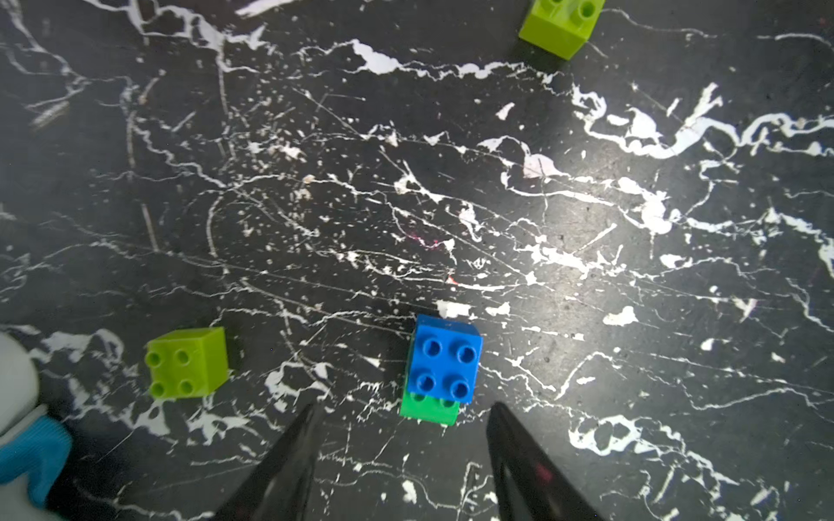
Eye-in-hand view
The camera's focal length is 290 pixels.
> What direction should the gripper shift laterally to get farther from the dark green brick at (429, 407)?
left
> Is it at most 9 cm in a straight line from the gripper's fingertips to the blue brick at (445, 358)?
yep
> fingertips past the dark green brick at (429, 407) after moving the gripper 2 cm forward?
nope
